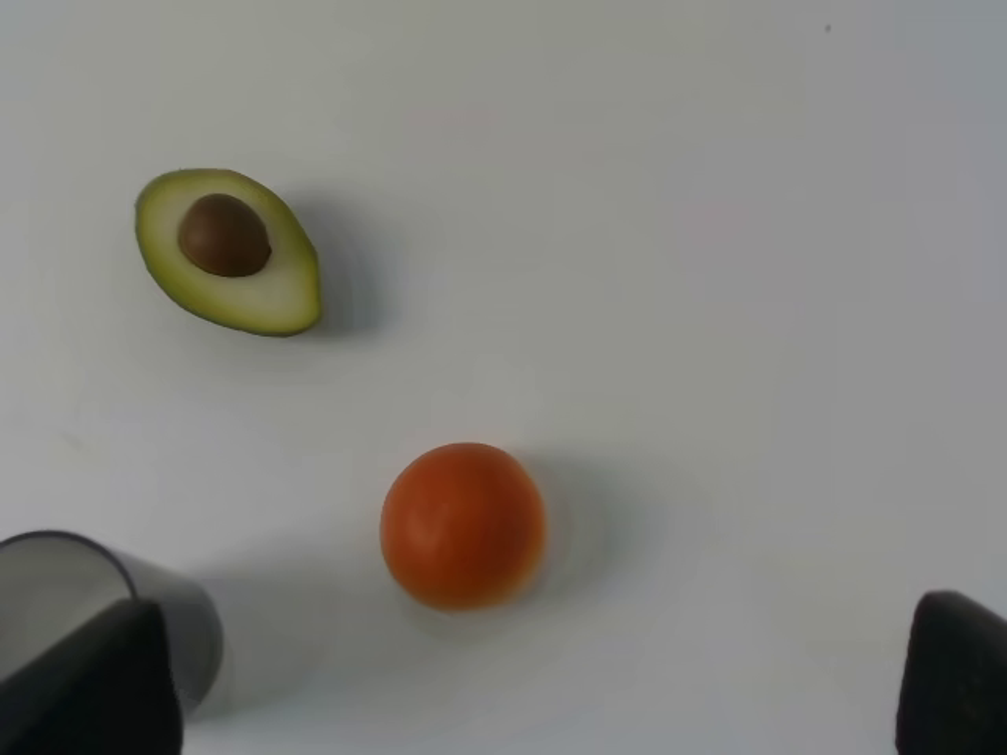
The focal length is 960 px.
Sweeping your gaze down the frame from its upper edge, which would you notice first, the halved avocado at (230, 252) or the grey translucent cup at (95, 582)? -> the halved avocado
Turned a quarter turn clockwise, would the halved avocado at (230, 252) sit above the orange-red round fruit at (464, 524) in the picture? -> yes
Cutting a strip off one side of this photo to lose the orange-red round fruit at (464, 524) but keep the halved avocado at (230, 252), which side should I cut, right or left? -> right
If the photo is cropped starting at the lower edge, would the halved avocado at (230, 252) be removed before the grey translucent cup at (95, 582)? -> no
